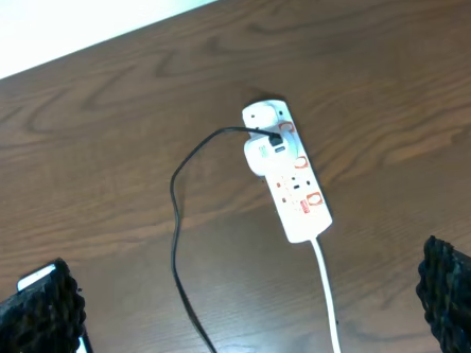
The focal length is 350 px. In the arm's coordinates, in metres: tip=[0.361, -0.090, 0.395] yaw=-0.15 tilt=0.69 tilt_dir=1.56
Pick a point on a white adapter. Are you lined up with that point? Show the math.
White adapter: at (277, 157)
Spot straight below the gripper: (271, 258)
Offset right in the image ≈ 0.011 m
Offset up in the image ≈ 0.129 m
Image right, in the arm's axes = (cos(yaw), sin(yaw)) = (cos(-0.15), sin(-0.15)) = (0.989, -0.149)
Image up, in the arm's axes = (-sin(yaw), cos(yaw)) = (0.149, 0.989)
Move = offset right × image right + offset up × image up = 0.011 × (0.989, -0.149) + 0.129 × (0.149, 0.989) = (0.030, 0.126) m
New position = tip + move = (0.361, -0.090) + (0.030, 0.126) = (0.391, 0.036) m
Distance to move = √(0.030² + 0.126²) = 0.130 m
Lined up (within 0.02 m)? 0.130 ≥ 0.02, so no
